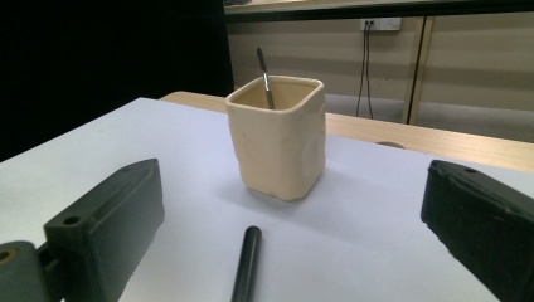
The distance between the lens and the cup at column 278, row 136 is 0.241 m.
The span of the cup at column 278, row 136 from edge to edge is 0.094 m.
